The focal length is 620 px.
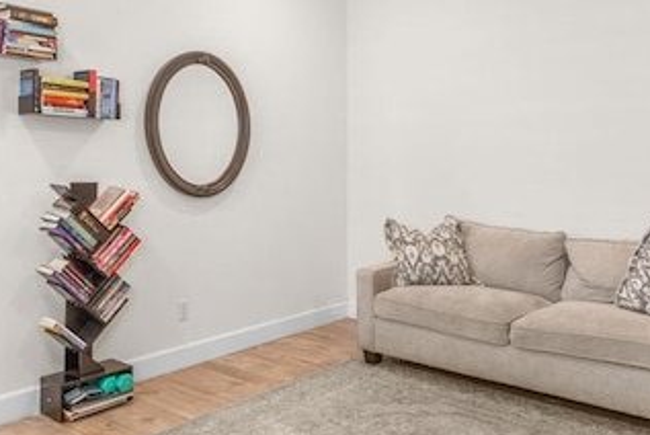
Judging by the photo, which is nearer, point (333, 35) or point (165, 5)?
point (165, 5)

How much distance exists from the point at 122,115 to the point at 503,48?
2.49m

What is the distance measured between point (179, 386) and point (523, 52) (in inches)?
119

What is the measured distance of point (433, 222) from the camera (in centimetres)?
459

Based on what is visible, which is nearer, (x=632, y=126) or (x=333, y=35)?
(x=632, y=126)

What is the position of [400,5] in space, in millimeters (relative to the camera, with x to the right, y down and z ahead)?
(599, -1639, 4724)

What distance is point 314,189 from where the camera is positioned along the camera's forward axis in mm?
4886

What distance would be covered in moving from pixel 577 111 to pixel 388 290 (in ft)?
5.42

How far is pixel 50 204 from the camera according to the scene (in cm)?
335

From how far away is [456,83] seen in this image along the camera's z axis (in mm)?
4425

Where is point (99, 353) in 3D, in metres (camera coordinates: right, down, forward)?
(-1.24, 0.75, 3.60)

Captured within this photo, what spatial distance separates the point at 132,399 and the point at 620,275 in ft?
9.09

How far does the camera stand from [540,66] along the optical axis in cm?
397

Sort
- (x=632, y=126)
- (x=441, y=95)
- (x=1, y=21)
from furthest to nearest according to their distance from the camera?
(x=441, y=95) > (x=632, y=126) > (x=1, y=21)

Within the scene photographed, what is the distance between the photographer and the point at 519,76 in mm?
4075

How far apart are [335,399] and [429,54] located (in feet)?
8.54

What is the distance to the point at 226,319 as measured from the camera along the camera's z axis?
424 cm

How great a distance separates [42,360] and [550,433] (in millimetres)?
2576

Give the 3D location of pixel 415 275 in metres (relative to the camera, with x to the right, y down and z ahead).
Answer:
(0.58, 0.37, 3.91)

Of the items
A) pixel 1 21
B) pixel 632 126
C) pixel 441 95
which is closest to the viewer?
pixel 1 21

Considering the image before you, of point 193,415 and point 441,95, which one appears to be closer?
point 193,415

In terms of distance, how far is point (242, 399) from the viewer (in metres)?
3.43

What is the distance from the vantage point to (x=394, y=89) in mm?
4802
